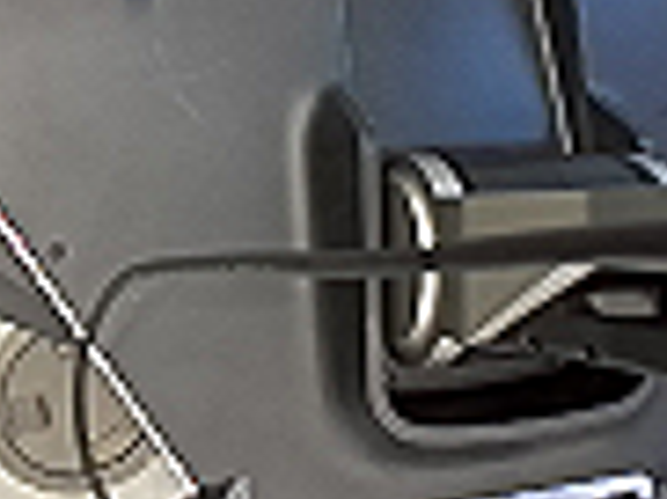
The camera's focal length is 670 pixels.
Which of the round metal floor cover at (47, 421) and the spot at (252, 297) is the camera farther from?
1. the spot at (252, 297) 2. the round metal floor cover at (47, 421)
2. the round metal floor cover at (47, 421)
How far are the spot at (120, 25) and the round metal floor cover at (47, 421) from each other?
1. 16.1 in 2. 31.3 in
1. 16.1 in
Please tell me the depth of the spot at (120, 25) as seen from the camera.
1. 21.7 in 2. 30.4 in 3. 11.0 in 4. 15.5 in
4. 15.5 in
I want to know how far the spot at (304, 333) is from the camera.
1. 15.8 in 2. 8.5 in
1. 15.8 in
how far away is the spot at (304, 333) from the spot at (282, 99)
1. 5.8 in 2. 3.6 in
1. 5.8 in
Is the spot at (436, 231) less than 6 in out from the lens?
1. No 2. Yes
1. No
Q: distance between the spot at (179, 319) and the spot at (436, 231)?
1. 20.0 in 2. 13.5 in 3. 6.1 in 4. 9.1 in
3. 6.1 in
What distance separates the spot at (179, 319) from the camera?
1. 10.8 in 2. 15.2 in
2. 15.2 in
